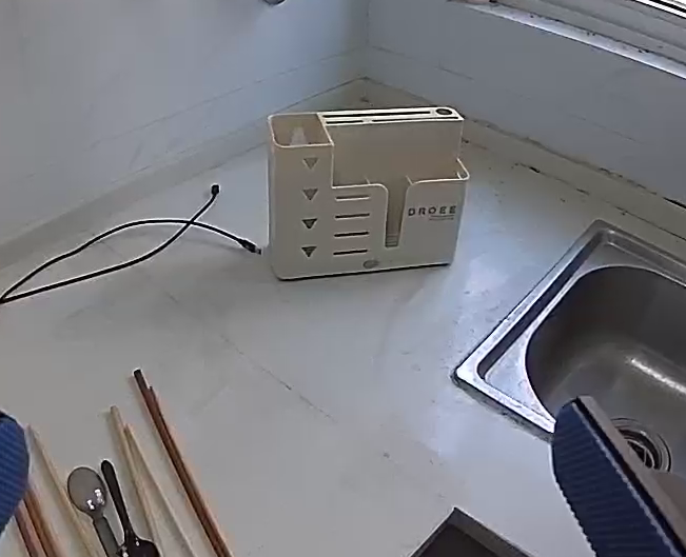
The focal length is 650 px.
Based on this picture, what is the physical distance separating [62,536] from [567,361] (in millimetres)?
620

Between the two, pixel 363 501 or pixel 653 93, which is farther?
pixel 653 93

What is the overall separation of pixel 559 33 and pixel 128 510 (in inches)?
31.21

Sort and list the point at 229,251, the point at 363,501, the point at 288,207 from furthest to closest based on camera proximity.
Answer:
the point at 229,251
the point at 288,207
the point at 363,501

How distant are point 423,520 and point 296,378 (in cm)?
18.7

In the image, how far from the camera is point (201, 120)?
0.86 meters

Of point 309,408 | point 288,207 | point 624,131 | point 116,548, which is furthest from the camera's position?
point 624,131

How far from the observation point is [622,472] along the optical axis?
9.1cm

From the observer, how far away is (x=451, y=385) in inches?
24.17

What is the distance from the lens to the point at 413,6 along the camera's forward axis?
37.81 inches

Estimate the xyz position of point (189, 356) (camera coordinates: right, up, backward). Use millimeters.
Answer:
(-151, -78, -626)

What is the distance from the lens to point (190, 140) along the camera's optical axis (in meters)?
0.86

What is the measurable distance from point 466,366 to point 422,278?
14.1 cm

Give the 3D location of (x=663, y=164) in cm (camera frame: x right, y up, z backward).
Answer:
(44.8, 15.1, -81.6)

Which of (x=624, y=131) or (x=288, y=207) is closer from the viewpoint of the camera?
(x=288, y=207)

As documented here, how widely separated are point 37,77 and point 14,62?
3.6 cm

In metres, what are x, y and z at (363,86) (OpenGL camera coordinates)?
(0.037, 0.332, -1.096)

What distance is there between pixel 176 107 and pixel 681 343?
74.1 centimetres

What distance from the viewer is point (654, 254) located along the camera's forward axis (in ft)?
2.61

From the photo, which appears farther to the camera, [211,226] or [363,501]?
[211,226]

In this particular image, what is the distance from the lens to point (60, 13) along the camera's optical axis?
620mm

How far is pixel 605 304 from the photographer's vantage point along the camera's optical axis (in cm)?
79.6

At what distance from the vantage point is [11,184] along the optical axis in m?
0.67
